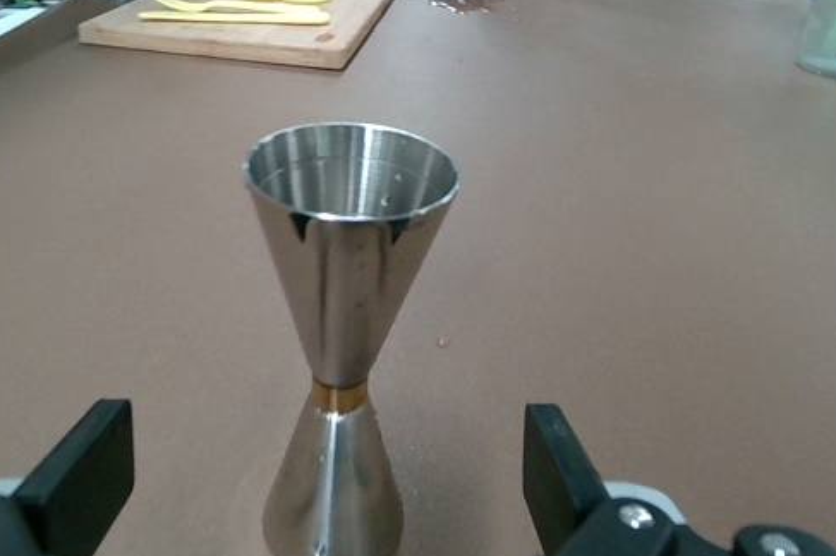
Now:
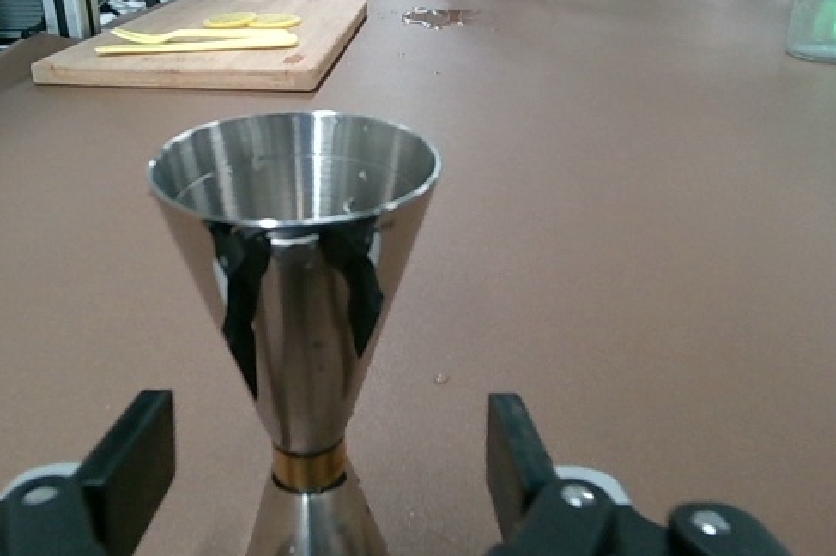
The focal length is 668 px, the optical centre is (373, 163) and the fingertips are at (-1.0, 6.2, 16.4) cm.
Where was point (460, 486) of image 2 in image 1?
[452, 429]
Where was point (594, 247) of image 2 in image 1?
[591, 239]
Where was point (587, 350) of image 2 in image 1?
[573, 330]
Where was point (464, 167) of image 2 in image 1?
[477, 154]
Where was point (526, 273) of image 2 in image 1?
[525, 258]
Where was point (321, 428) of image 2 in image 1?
[352, 368]
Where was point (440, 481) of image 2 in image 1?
[436, 424]
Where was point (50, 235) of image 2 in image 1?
[102, 190]
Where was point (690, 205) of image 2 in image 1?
[684, 206]
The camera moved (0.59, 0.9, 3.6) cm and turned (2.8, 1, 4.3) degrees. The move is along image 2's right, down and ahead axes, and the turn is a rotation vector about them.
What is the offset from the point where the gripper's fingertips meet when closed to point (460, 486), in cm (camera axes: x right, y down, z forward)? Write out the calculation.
In image 1: (452, 429)
Lens distortion: small
With the camera's turn undone = (452, 429) rotated by (-2.8, -1, -4.3) degrees = (463, 461)
Shift in y = 461 - 486 = -25 px
Pixels from centre = 461 - 163 = 298 px
Depth = (focal length * move down - pixels from centre * move ahead) / shift = (668 * 0.9 - 298 * 3.6) / (-25) = (601.2 - 1072.8) / (-25) = -471.6 / (-25) = 18.9 cm
Right of the camera = (x - centre x) * depth / focal length = (460 - 373) * 18.9 / 668 = 2.5 cm
Down from the camera = (y - centre y) * depth / focal length = (486 - 163) * 18.9 / 668 = 9.1 cm
From the fingertips = (right, down, depth) - fingertips = (2.5, 9.1, 18.9) - (-1.0, 6.2, 16.4) = (3.5, 2.9, 2.5) cm
Would closing now pinch that exact spot? no
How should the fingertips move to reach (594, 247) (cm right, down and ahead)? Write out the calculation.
In image 1: (591, 239)
Lens distortion: small
With the camera's turn undone = (591, 239) rotated by (-2.8, -1, -4.3) degrees = (586, 256)
Shift in y = 256 - 247 = 9 px, too small to triangulate
Estimated depth ~ 30.6 cm
Right of the camera = (x - centre x) * depth / focal length = (594 - 373) * 30.6 / 668 = 10.1 cm
Down from the camera = (y - centre y) * depth / focal length = (247 - 163) * 30.6 / 668 = 3.8 cm
From the fingertips = (right, down, depth) - fingertips = (10.1, 3.8, 30.6) - (-1.0, 6.2, 16.4) = (11.1, -2.4, 14.2) cm
Would closing now pinch that exact spot? no
